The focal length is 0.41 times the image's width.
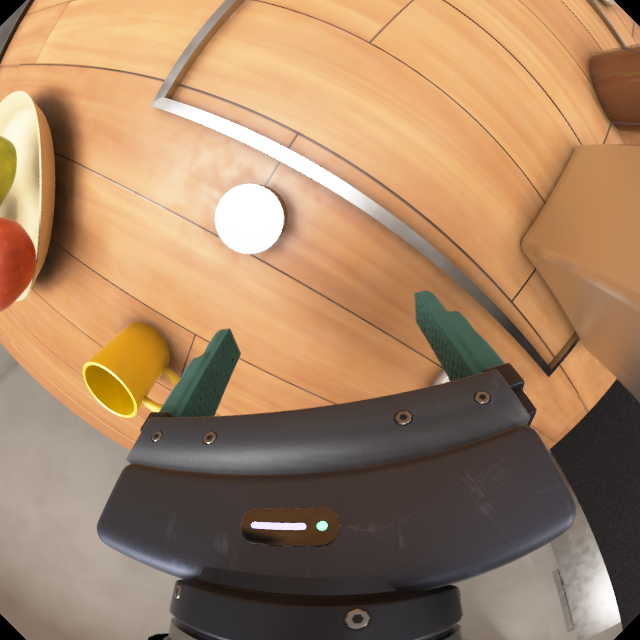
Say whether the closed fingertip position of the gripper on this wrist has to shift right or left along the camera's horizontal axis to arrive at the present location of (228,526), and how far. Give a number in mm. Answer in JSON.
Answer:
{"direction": "left", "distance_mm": 19}

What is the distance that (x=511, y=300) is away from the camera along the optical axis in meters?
0.257

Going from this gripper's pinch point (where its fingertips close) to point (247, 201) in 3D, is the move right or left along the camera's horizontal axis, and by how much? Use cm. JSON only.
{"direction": "left", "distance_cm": 6.0}

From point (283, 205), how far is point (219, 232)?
5.9 centimetres

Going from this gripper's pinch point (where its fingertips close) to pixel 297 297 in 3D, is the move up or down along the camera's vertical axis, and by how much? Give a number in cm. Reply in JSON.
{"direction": "up", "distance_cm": 2.6}

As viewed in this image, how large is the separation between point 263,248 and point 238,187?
0.057m

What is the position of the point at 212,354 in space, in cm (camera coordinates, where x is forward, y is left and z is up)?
(12.9, 5.7, -1.8)

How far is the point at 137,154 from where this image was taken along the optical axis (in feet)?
0.602

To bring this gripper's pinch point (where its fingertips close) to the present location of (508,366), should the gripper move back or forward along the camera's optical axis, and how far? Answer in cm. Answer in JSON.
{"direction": "back", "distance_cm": 8.0}

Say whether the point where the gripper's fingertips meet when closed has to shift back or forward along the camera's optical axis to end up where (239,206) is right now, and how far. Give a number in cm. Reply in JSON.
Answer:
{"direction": "forward", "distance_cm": 4.2}

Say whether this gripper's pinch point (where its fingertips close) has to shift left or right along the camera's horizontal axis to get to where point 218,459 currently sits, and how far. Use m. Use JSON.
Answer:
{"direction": "left", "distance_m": 0.026}

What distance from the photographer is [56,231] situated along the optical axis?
212 mm

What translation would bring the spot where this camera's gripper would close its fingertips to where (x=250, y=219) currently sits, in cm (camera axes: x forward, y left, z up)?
(4.7, 5.9, 8.6)

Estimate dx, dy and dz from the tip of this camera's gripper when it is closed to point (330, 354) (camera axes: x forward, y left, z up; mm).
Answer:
(140, -11, -36)

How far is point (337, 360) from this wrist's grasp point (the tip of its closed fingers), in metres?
0.151

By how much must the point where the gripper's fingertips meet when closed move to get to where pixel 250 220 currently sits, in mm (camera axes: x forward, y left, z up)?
(48, 59, 85)

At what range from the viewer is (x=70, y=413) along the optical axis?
1435 mm

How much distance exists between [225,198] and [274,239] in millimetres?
55

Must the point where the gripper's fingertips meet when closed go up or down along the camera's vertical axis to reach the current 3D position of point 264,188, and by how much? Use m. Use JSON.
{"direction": "up", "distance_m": 0.108}

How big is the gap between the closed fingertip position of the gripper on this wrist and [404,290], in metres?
0.137
